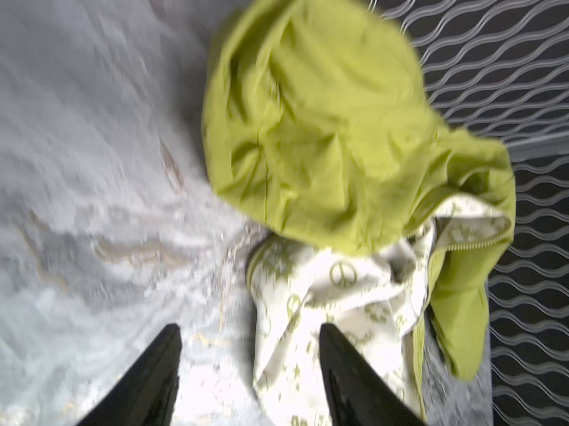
Q: Is the zipper at [470, 245] located on the left relative to the gripper in this image? Yes or no?
A: No
Q: How far forward along the gripper's axis does the zipper at [470, 245] sit relative to the gripper's fingertips? Use m.
A: The forward distance from the fingertips along the tool axis to the zipper at [470, 245] is 0.21 metres.
